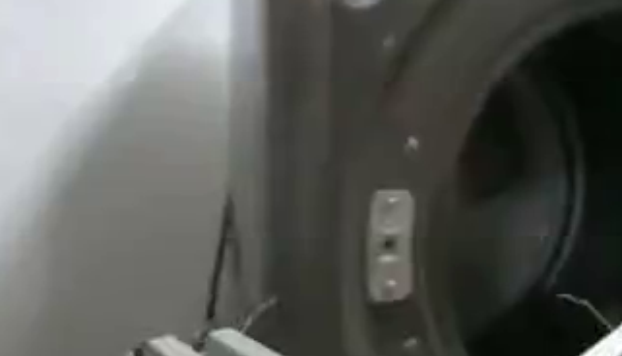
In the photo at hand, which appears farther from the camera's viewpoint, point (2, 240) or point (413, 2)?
point (2, 240)

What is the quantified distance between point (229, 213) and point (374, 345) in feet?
2.509

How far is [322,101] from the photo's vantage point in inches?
19.19

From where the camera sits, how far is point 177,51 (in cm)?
121.7

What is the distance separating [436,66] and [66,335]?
980 millimetres

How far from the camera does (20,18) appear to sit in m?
1.170

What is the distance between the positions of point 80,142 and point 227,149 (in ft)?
0.841

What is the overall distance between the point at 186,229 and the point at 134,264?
11.1cm

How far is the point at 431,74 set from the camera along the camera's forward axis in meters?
0.486

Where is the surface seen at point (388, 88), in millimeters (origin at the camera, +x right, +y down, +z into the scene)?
(60, -69, 483)

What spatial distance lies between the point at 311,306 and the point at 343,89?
170mm

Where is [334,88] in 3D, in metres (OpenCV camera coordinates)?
(0.019, -0.068, 0.483)

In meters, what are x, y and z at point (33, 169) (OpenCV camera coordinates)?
(-0.480, -0.016, 1.194)

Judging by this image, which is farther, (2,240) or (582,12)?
(2,240)

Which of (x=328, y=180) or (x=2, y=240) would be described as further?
(x=2, y=240)

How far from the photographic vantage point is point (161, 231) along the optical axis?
1.237m

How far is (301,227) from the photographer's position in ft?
1.656

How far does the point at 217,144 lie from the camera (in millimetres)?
1240

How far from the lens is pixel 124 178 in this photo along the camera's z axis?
4.001 ft

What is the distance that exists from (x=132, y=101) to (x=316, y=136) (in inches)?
31.35

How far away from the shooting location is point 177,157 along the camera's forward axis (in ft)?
4.041
